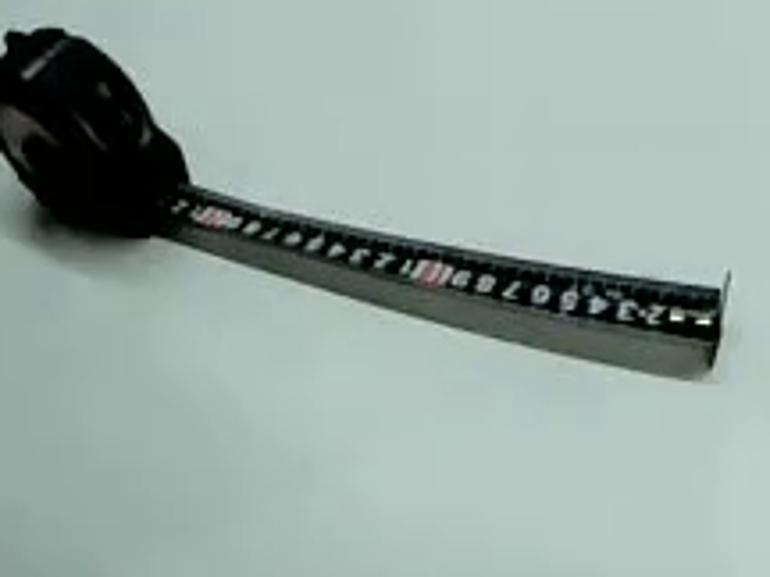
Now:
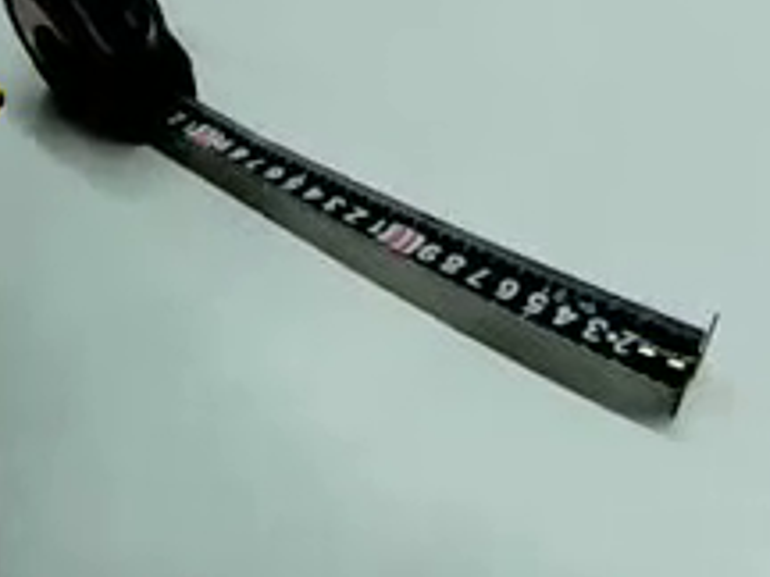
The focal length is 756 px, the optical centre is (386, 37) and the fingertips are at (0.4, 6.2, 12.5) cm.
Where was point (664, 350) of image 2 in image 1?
[692, 312]
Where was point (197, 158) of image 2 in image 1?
[207, 239]
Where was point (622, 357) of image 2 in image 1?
[656, 327]
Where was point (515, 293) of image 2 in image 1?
[547, 296]
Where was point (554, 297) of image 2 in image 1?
[583, 291]
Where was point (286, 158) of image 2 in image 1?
[300, 223]
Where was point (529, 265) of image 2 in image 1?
[554, 270]
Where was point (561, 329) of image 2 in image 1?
[596, 316]
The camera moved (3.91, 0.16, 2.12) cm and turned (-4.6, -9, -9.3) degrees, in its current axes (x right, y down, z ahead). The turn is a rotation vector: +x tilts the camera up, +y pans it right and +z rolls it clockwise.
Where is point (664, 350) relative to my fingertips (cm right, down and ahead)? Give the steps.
Same point in image 1: (692, 312)
Lens distortion: large, but it has little effect on this depth
Without the rotation = (692, 312) rotated by (4.6, 9, 9.3) degrees = (781, 320)
Parallax in x = 781 - 664 = 117 px
Pixels from centre = 781 - 386 = 395 px
Depth = (focal length * move right - pixels from centre * move ahead) / parallax = (756 * 3.91 - 395 * 2.12) / 117 = (2955.96 - 837.4) / 117 = 2118.56 / 117 = 18.1 cm
Right of the camera: about 7.4 cm
Down from the camera: about 8.4 cm
Offset = (right, down, depth) - fingertips = (7.4, 8.4, 18.1) - (0.4, 6.2, 12.5) = (7.0, 2.2, 5.6) cm
Between the fingers? no
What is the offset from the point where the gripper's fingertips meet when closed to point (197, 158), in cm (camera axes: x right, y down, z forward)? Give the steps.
Same point in image 1: (207, 239)
Lens distortion: small
Without the rotation = (207, 239) rotated by (4.6, 9, 9.3) degrees = (306, 150)
Parallax in x = 306 - 197 = 109 px
Pixels from centre = 306 - 386 = -80 px
Depth = (focal length * move right - pixels from centre * move ahead) / parallax = (756 * 3.91 - (-80) * 2.12) / 109 = (2955.96 - (-169.6)) / 109 = 3125.56 / 109 = 28.7 cm
Right of the camera: about -7.4 cm
Down from the camera: about 4.7 cm
Offset = (right, down, depth) - fingertips = (-7.4, 4.7, 28.7) - (0.4, 6.2, 12.5) = (-7.8, -1.5, 16.2) cm
Between the fingers? no
